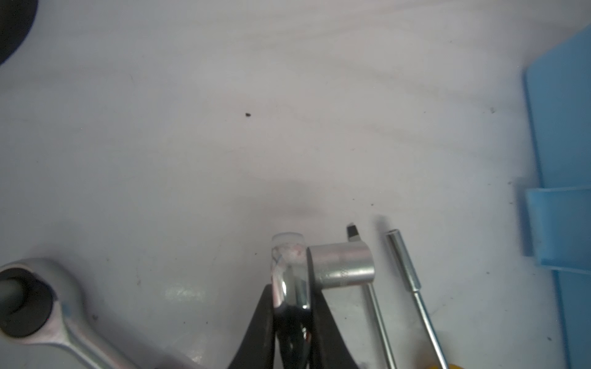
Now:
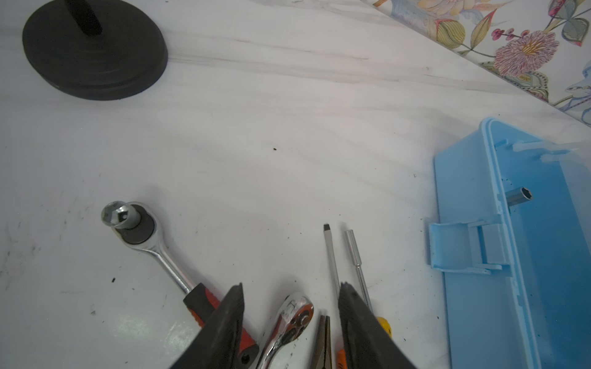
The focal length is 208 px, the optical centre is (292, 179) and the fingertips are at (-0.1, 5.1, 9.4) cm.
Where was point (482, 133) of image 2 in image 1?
out of view
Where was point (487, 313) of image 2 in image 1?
out of view
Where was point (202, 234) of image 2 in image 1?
[148, 284]
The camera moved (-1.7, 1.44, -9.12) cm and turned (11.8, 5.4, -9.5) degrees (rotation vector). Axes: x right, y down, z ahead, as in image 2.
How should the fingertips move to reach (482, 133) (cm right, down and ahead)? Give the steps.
In image 1: out of view, so can't triangulate
Depth by eye ≈ 21.7 cm
Right of the camera ≈ 19.9 cm
Down from the camera ≈ -4.5 cm
From the fingertips = (right, down, depth) - fingertips = (19.9, -4.5, 21.7) - (-0.1, 5.1, 9.4) = (20.0, -9.6, 12.3) cm
Between the fingers? no
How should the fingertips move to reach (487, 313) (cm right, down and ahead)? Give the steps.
In image 1: out of view, so can't triangulate
Depth by eye ≈ 17.8 cm
Right of the camera ≈ 16.8 cm
Down from the camera ≈ 10.8 cm
From the fingertips = (right, down, depth) - fingertips = (16.8, 10.8, 17.8) - (-0.1, 5.1, 9.4) = (16.9, 5.7, 8.4) cm
Between the fingers? no
